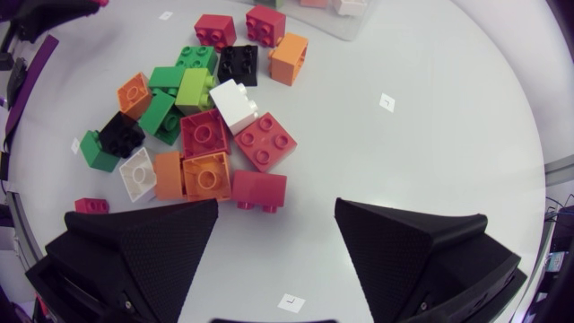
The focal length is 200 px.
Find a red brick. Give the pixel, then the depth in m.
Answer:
(260, 190), 0.119 m

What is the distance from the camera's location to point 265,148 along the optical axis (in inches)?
5.39

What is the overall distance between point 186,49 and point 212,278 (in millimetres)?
195

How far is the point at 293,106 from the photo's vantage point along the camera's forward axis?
166mm

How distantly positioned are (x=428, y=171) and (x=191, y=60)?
0.239 metres

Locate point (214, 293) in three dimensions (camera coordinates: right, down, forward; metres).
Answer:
(-0.052, 0.115, 0.129)

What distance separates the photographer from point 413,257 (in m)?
0.043

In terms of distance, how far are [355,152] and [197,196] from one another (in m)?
0.125

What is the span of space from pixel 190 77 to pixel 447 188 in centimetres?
25.7

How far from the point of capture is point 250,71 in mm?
151

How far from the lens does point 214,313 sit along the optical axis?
125 millimetres

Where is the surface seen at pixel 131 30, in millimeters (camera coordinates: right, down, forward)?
(-202, -165, 188)

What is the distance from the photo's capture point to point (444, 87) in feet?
0.594

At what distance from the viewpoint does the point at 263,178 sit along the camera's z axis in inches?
4.75

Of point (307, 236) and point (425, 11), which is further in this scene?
point (425, 11)

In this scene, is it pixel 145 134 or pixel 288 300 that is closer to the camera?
pixel 288 300

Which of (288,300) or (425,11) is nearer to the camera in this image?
(288,300)

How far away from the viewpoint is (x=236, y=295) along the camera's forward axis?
0.130m
